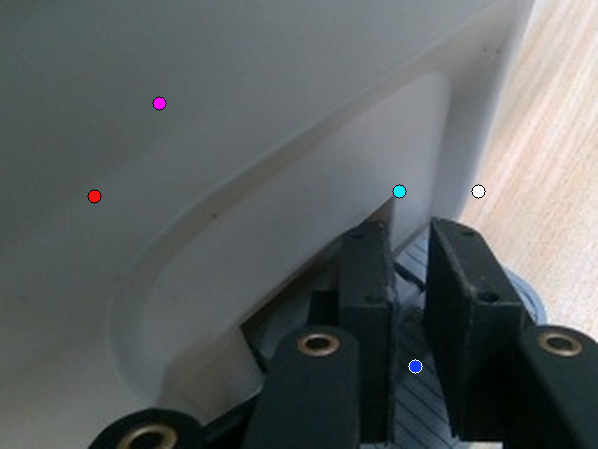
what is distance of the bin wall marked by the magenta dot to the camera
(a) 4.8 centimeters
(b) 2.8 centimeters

a

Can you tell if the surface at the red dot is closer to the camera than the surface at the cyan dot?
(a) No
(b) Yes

b

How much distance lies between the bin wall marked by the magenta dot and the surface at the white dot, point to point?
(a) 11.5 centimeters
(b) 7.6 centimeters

a

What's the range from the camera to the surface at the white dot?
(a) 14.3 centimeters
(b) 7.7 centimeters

a

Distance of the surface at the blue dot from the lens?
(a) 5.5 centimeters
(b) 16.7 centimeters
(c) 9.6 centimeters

c

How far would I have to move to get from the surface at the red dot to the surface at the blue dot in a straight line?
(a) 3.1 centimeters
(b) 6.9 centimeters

b

